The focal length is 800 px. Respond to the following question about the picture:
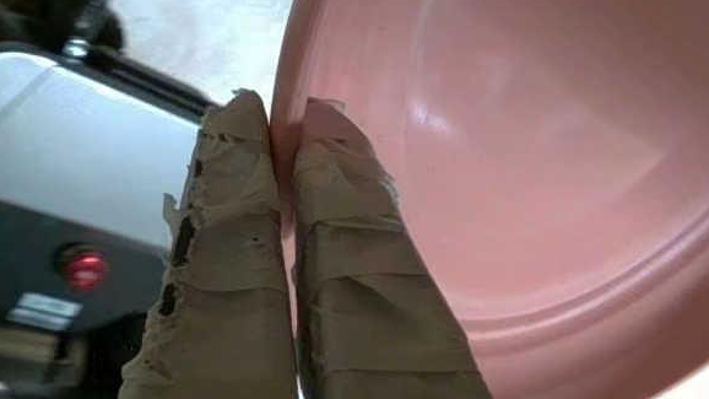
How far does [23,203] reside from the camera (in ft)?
1.451

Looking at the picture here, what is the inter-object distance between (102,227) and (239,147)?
0.385m

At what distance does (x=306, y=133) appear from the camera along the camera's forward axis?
13.7 cm

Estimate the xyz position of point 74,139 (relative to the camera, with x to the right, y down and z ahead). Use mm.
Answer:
(-160, -34, 438)

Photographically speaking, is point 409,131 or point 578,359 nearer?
point 409,131

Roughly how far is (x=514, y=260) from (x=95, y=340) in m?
0.452

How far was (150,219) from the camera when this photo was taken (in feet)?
1.646

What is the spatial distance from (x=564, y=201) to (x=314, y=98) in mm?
92

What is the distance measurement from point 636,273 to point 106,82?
0.309 meters

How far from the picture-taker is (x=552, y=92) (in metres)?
0.198

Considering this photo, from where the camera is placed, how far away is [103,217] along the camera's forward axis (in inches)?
18.90

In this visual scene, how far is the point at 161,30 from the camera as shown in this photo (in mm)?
705

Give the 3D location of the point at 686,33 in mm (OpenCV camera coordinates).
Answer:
(78, -40, 207)

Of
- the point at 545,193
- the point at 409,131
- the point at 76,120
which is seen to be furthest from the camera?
the point at 76,120

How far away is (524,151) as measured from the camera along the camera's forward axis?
0.659 feet

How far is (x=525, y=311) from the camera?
0.213m

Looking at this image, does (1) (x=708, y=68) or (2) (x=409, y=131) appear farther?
(1) (x=708, y=68)

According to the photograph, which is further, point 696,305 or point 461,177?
point 696,305

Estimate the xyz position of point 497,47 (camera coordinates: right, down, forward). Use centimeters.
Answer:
(3.1, -3.4, 18.4)

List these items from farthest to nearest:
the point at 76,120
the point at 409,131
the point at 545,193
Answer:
the point at 76,120 > the point at 545,193 > the point at 409,131

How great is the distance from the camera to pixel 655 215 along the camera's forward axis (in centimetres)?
22.4

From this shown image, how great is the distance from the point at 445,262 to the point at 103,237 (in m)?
0.341

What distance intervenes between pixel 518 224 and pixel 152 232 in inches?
13.67
